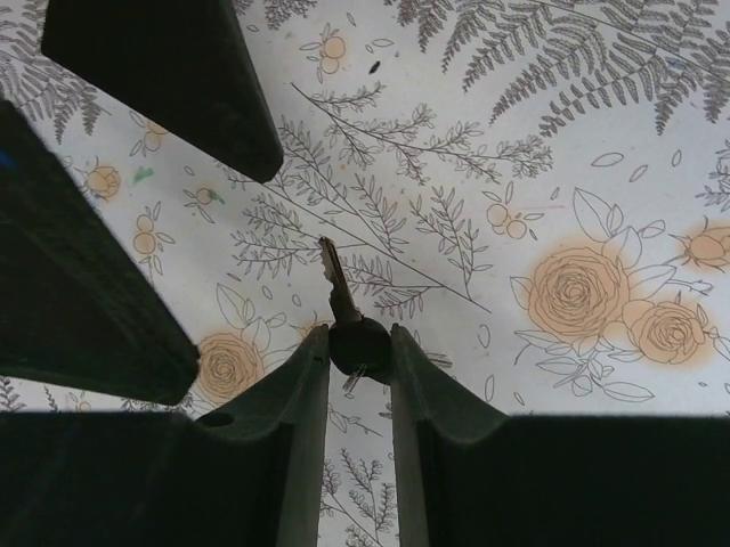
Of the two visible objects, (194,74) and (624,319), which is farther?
(624,319)

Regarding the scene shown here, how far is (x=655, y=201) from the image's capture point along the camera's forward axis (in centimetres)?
18.4

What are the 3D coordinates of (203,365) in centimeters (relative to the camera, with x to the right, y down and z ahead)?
(-8.4, 4.5, 23.1)

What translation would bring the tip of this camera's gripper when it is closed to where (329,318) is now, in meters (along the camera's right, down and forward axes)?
(-0.016, 0.000, 0.066)

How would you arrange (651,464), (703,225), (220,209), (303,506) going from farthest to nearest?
(220,209), (703,225), (303,506), (651,464)

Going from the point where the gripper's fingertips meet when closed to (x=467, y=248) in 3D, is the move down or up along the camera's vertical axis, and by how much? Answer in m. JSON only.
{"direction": "up", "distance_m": 0.032}

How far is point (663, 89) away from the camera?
7.04 inches

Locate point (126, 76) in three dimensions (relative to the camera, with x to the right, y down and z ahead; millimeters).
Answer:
(-72, -61, 134)

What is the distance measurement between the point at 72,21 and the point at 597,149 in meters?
0.191

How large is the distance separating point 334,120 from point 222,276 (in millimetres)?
93

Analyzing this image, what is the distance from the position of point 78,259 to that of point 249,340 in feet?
0.558

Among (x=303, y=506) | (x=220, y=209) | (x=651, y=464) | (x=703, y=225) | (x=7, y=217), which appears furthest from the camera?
(x=220, y=209)

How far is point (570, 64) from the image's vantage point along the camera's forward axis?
18.4 cm

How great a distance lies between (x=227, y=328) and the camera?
226 mm

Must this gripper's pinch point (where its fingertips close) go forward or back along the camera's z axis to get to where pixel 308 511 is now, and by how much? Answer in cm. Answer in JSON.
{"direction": "back", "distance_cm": 6.6}

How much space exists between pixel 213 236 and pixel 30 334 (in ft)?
0.524

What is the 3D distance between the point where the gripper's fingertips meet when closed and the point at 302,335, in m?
0.076

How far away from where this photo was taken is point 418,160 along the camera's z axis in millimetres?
200

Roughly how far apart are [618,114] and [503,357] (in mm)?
113

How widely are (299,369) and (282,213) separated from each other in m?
0.126

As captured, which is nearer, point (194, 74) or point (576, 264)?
point (194, 74)

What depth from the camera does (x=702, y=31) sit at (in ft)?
0.572

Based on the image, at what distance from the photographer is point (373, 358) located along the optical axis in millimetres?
148

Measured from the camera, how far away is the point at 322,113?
8.09 inches

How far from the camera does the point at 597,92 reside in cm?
18.3

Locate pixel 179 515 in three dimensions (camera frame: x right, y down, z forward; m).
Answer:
(-0.015, 0.019, 0.035)

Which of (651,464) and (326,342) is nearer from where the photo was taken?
(651,464)
